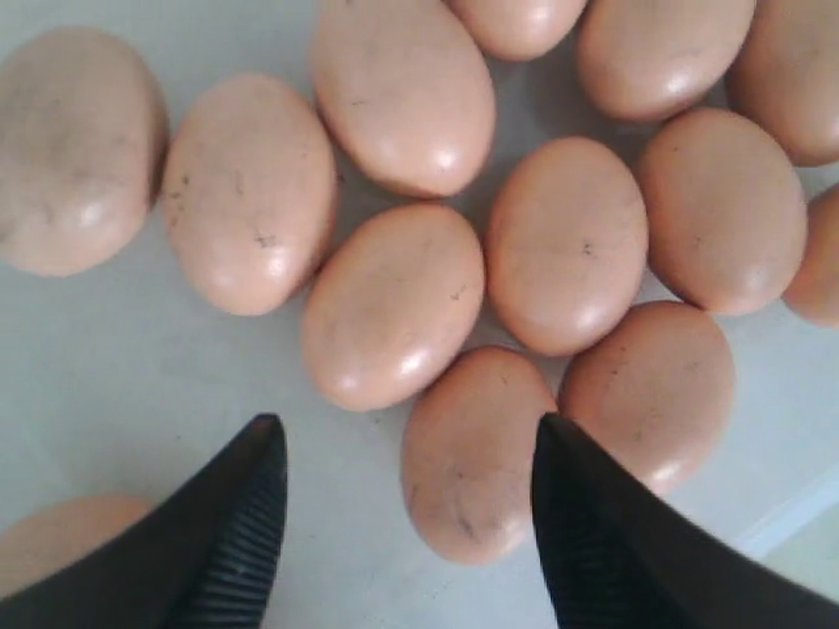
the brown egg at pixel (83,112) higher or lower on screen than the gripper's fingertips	higher
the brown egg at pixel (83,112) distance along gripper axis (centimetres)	4
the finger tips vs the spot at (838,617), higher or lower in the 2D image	higher
